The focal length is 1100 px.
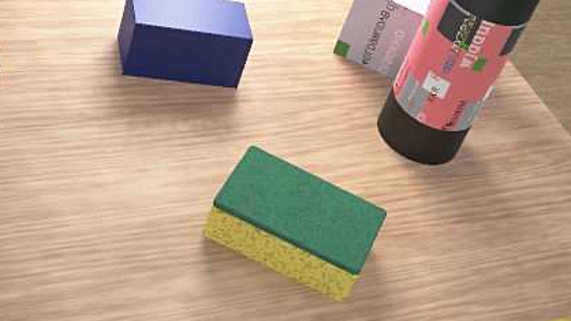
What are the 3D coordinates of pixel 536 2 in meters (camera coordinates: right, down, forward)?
(0.192, -0.121, 0.844)

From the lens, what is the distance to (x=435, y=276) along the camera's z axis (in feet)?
2.759

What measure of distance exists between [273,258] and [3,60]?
0.891 ft

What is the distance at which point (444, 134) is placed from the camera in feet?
3.009

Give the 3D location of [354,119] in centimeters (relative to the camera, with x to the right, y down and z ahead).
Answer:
(6.0, -3.5, 95.5)

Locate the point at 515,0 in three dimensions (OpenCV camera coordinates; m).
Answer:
(0.173, -0.120, 0.829)

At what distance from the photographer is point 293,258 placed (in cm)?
78.1

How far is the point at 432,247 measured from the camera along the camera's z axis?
864 mm

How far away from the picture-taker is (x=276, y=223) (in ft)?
2.554

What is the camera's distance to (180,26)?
88.6cm

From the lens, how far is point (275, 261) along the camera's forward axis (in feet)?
2.588

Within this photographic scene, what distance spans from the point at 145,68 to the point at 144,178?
0.117 metres

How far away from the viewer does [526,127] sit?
1025 millimetres

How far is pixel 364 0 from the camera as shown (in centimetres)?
97.8
